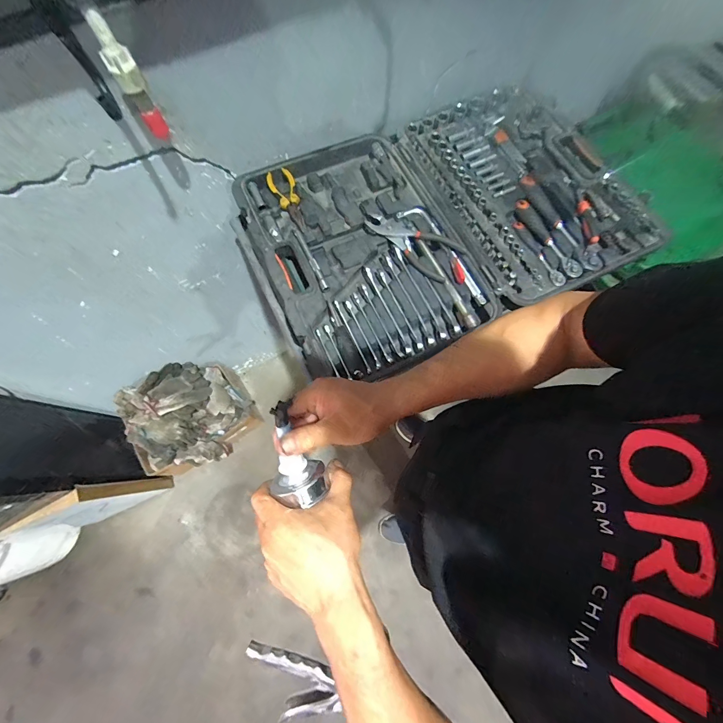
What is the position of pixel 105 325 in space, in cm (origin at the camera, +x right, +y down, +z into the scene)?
(-68.6, -9.7, 88.8)

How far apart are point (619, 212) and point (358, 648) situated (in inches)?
32.82

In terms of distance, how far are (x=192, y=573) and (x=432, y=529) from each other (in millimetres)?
1400

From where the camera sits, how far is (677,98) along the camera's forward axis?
1137 millimetres

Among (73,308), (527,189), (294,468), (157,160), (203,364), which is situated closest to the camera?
(294,468)

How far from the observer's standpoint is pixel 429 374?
348 mm

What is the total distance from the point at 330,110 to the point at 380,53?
0.140m

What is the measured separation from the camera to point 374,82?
68.5 cm

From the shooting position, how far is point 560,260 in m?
0.634

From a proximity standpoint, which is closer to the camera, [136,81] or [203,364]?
[136,81]

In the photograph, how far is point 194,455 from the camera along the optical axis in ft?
3.947

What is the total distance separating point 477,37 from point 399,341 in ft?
1.909

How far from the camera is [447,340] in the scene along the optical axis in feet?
1.971

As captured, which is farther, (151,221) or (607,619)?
(151,221)

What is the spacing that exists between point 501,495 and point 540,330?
178mm

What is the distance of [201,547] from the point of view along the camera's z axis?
1363 millimetres

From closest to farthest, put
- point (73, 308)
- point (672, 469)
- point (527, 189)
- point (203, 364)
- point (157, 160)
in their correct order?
point (672, 469), point (157, 160), point (527, 189), point (73, 308), point (203, 364)

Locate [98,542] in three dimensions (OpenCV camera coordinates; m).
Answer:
(-1.065, 0.734, 1.346)

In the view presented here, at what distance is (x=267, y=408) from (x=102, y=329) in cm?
74.2

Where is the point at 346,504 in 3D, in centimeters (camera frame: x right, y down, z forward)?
(-1.4, 14.0, 32.4)

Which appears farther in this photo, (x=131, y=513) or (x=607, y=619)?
(x=131, y=513)

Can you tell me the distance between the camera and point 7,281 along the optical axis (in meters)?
0.660

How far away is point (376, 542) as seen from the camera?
1.328 meters
